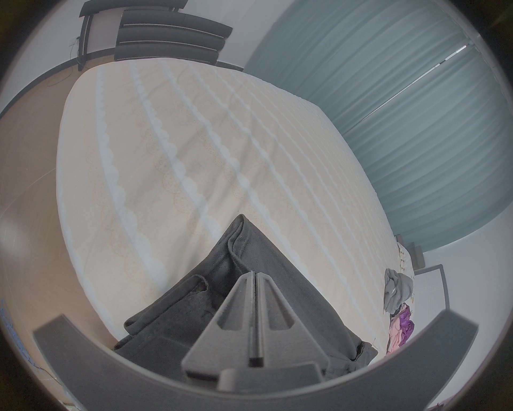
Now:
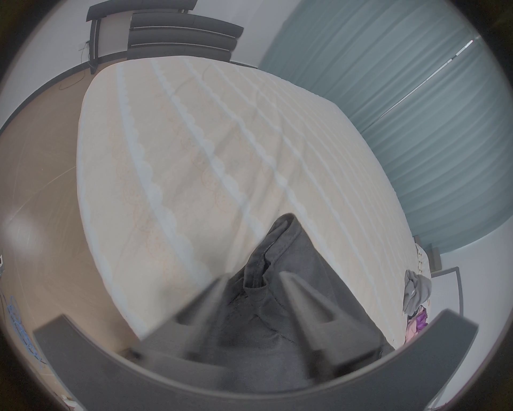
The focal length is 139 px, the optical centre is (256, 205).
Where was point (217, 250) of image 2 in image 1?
[173, 248]
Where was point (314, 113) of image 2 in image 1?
[292, 114]
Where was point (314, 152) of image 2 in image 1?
[284, 154]
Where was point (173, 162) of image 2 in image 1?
[137, 166]
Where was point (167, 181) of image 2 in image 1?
[130, 184]
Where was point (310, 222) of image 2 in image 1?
[272, 222]
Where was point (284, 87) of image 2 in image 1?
[263, 89]
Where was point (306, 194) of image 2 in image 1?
[270, 195]
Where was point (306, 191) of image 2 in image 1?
[270, 192]
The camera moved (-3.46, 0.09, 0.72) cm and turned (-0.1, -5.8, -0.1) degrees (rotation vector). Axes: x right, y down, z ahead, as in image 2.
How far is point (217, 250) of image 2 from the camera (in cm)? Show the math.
In image 1: (173, 248)
Lens distortion: too large to triangulate
Estimated depth ≈ 12.6 cm
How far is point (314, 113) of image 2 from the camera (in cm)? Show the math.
In image 1: (292, 114)
Lens distortion: too large to triangulate
Estimated depth ≈ 43.3 cm
